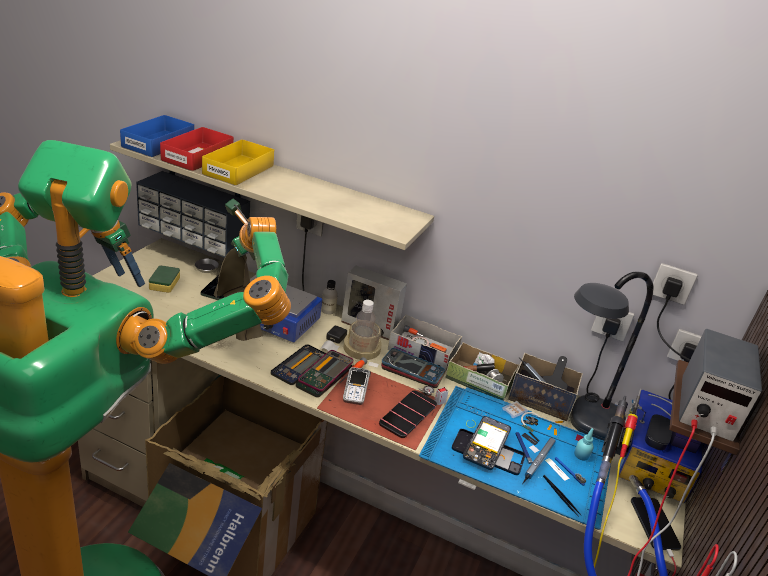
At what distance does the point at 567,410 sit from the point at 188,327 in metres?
0.984

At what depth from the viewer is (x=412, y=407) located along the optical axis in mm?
1674

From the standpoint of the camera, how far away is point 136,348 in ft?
4.094

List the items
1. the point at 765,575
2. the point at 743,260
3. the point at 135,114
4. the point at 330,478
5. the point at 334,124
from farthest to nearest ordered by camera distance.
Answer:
the point at 330,478, the point at 135,114, the point at 334,124, the point at 743,260, the point at 765,575

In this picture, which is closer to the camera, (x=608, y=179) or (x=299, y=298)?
(x=608, y=179)

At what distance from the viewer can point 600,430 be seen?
66.00 inches

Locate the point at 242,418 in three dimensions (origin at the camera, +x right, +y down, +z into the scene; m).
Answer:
(-0.458, 0.422, 2.184)

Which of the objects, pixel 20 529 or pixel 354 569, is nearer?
pixel 20 529

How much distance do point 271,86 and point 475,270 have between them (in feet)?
2.413

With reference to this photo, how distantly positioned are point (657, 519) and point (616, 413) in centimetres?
27.2

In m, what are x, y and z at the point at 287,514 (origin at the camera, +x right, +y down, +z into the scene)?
(-0.288, 0.675, 2.014)

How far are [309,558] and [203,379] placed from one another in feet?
2.155

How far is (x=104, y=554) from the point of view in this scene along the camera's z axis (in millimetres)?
1822

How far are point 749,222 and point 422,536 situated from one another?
1.425 metres

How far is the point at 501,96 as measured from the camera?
61.89 inches

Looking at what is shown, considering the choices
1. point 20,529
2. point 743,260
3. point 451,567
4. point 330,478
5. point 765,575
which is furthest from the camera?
point 330,478

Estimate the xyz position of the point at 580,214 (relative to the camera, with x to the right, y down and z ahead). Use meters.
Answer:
(0.470, -0.176, 1.616)

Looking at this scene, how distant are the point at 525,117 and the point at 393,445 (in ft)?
2.702

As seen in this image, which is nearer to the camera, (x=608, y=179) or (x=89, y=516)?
(x=608, y=179)

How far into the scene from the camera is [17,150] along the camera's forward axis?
232.9 cm

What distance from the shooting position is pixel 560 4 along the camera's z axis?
1.438 m

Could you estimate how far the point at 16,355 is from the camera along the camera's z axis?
1.151 meters

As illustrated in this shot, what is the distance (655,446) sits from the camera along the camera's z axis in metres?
1.513
